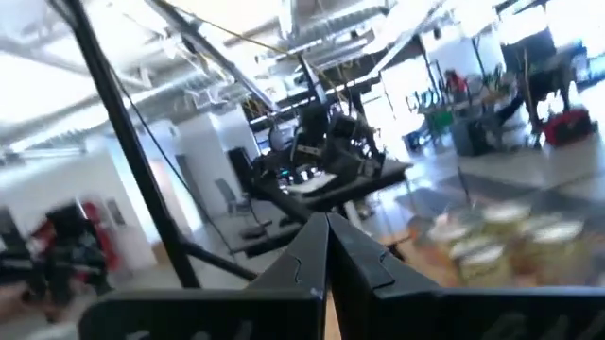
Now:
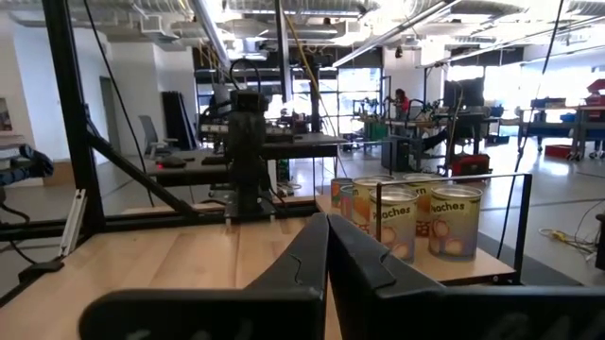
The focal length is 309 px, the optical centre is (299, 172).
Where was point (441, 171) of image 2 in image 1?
[531, 141]
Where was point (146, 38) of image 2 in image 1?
[202, 110]
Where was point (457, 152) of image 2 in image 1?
[542, 114]
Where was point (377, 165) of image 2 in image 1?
[453, 156]
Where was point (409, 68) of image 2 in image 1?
[454, 44]
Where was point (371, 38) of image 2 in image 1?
[403, 32]
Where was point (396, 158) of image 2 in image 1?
[471, 142]
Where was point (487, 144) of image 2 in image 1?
[580, 88]
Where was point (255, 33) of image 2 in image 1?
[291, 71]
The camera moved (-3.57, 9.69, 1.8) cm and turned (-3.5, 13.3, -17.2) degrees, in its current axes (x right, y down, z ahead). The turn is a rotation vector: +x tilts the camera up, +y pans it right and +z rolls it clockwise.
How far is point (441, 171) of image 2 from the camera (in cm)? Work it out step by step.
Match in image 1: (531, 141)
Lens distortion: small
Without the rotation = (531, 141) rotated by (3.5, -13.3, 17.2) degrees = (437, 179)
Shift in y = 179 - 171 = 8 px, too small to triangulate
Depth ≈ 459.1 cm
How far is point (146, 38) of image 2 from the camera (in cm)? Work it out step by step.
Match in image 1: (202, 110)
Lens distortion: small
Without the rotation = (202, 110) rotated by (3.5, -13.3, 17.2) degrees = (144, 42)
Shift in y = 42 - 38 = 4 px, too small to triangulate
Depth ≈ 476.5 cm
